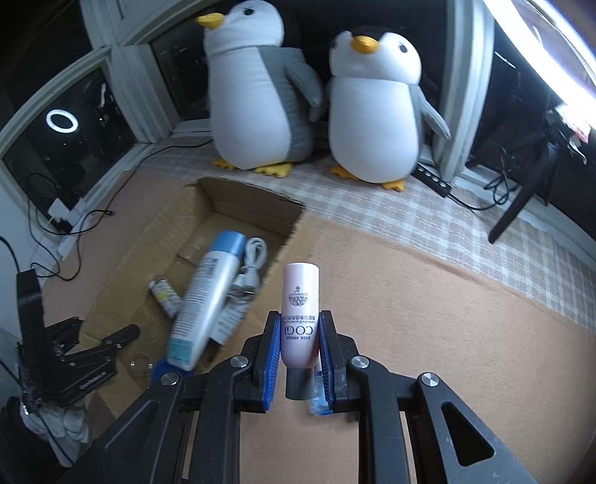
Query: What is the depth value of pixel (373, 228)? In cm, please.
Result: Depth: 25.8 cm.
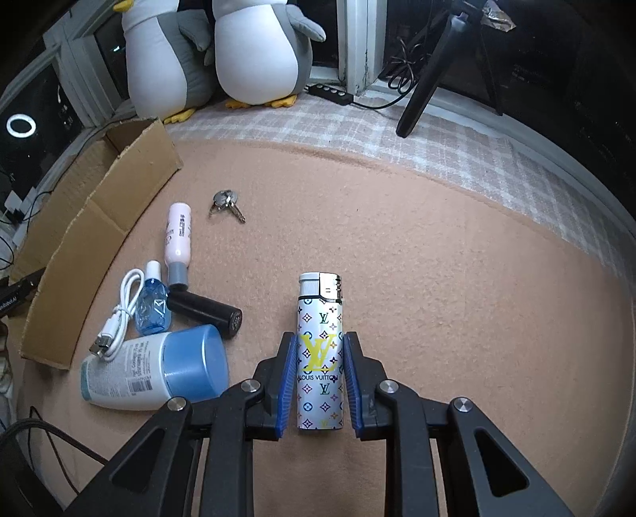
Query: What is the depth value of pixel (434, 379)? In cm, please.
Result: Depth: 12.4 cm.
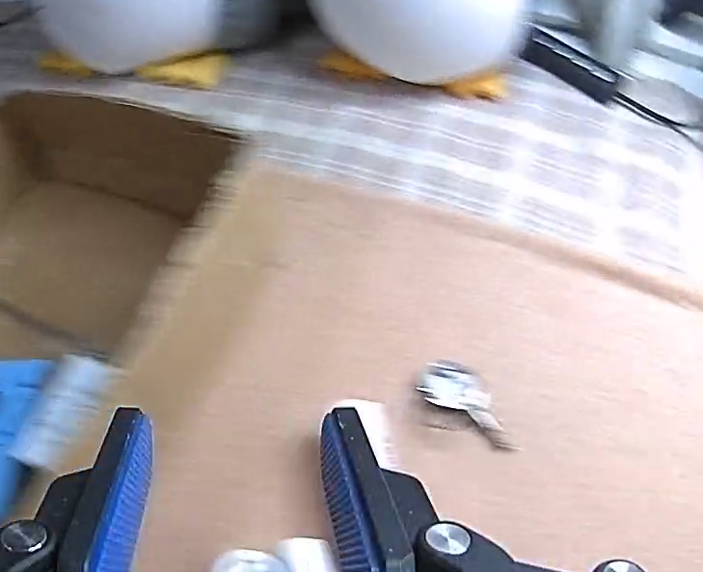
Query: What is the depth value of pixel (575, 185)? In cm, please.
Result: Depth: 27.8 cm.
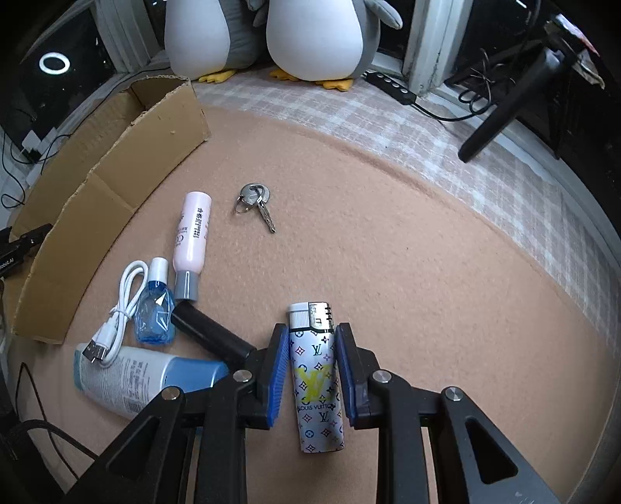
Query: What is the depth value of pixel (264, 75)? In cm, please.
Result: Depth: 23.5 cm.
